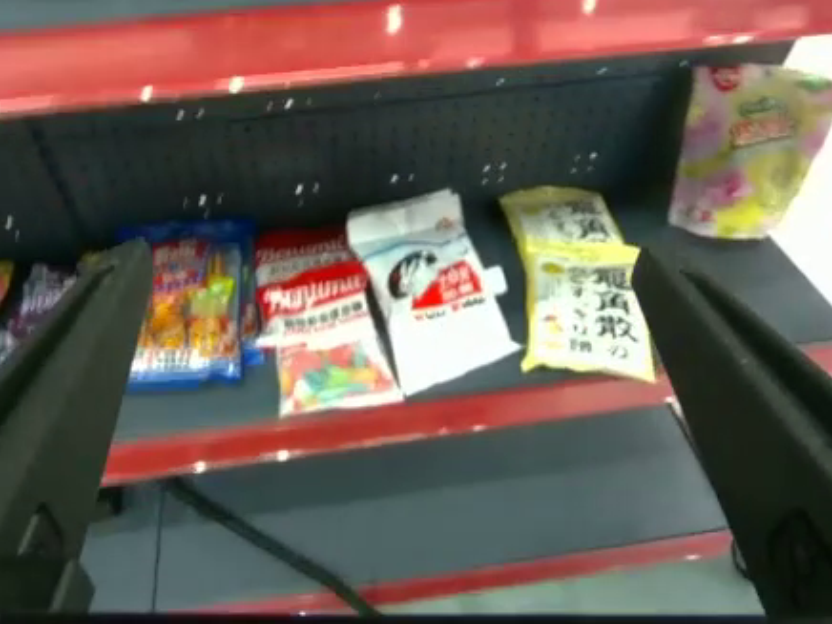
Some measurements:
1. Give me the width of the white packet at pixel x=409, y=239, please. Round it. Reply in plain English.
The real-world width of the white packet at pixel x=409, y=239 is close to 12 centimetres.
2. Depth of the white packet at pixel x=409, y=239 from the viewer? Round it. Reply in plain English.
The depth at the white packet at pixel x=409, y=239 is 72 centimetres.
